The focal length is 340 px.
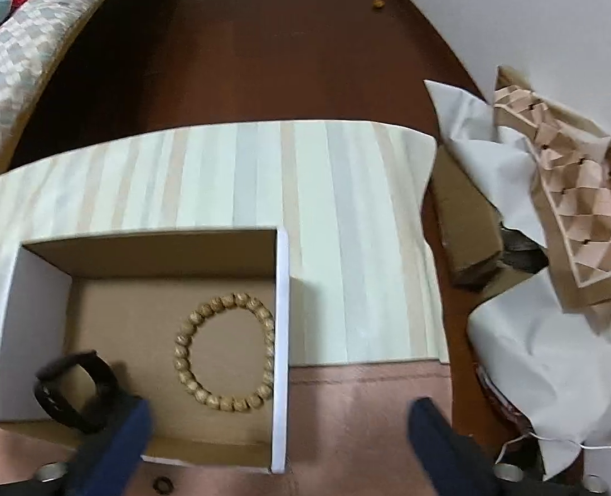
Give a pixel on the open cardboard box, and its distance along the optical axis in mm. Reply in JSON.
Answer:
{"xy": [148, 317], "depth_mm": 223}

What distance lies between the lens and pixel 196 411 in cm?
19.9

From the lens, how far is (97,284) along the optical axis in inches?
9.09

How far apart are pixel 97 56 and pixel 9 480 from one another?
1.499 meters

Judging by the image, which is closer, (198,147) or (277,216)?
(277,216)

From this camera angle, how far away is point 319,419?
0.202 meters

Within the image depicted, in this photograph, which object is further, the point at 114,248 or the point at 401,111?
the point at 401,111

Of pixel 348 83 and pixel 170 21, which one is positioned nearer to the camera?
pixel 348 83

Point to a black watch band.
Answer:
(75,393)

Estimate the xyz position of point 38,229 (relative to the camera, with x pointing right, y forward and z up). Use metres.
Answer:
(-0.245, 0.250, 0.028)

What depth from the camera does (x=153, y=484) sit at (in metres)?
0.176

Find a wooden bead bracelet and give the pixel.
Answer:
(224, 352)

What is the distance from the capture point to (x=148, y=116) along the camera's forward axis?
2.978 feet

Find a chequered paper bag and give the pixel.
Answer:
(577, 195)

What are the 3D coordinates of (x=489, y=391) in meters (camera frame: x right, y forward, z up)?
(0.369, 0.562, -0.263)

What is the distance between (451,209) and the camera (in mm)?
659

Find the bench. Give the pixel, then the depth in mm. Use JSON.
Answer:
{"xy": [337, 195], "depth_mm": 271}

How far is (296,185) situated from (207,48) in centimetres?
109.1

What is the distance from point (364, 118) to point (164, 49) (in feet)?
2.621

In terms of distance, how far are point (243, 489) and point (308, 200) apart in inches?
8.48

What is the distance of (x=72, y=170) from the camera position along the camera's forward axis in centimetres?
27.7

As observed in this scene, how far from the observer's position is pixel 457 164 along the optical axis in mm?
646
